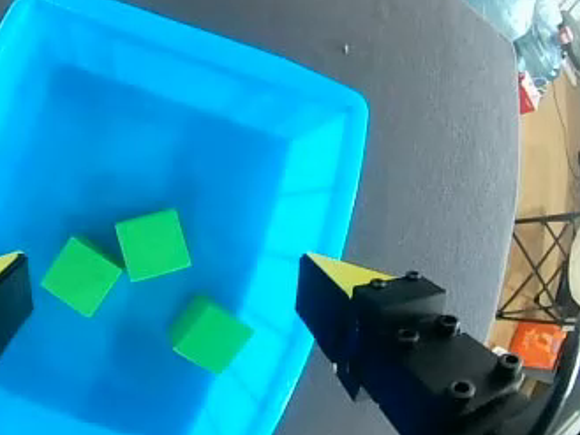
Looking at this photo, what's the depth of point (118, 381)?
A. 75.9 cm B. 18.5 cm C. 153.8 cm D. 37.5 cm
B.
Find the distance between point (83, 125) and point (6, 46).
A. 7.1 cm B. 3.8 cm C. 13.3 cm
A.
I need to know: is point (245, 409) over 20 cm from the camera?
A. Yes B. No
B.
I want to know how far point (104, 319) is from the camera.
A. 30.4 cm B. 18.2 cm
B.
